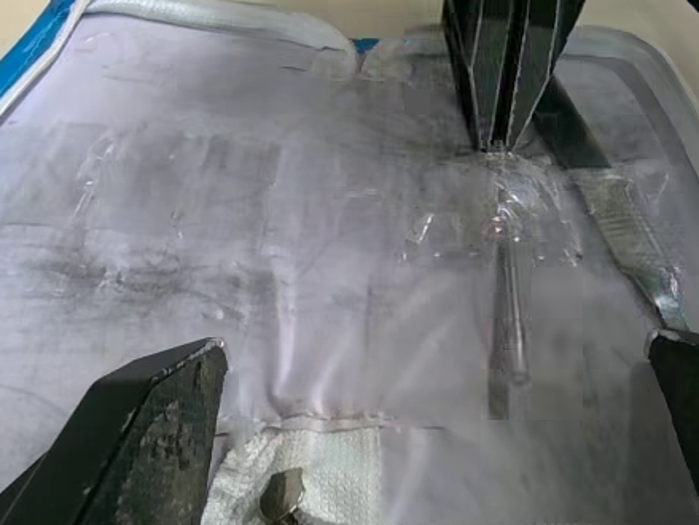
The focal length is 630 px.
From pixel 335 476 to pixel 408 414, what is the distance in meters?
0.016

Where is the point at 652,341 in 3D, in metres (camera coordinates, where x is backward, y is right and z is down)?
(-0.103, 0.052, 0.013)

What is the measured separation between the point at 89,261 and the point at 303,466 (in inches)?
2.48

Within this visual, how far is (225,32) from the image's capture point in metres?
0.198

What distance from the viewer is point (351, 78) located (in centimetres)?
18.0

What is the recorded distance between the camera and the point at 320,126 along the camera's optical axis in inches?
6.35

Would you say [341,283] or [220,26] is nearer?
[341,283]

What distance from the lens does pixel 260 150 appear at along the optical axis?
0.504ft

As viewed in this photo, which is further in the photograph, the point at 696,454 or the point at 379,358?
the point at 379,358

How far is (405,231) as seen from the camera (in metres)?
0.132

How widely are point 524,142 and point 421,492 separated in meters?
0.094

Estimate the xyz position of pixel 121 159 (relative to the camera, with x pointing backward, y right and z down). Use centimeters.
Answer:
(-15.1, -5.4, -2.4)

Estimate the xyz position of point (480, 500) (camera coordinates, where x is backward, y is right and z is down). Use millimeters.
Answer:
(-91, 20, 36)

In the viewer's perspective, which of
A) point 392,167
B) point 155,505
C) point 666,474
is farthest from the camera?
point 392,167

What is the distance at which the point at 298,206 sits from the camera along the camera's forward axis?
139 millimetres

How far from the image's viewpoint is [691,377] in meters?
0.082

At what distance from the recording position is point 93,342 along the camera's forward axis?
112 millimetres

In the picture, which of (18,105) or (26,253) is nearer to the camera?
(26,253)

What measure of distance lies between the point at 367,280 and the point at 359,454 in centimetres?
3.7

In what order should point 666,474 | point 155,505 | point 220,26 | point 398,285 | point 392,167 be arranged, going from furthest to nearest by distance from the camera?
point 220,26 > point 392,167 > point 398,285 > point 666,474 > point 155,505

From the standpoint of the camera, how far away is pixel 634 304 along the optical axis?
0.381ft

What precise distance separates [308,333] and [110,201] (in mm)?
58

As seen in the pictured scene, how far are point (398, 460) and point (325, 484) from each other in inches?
0.47
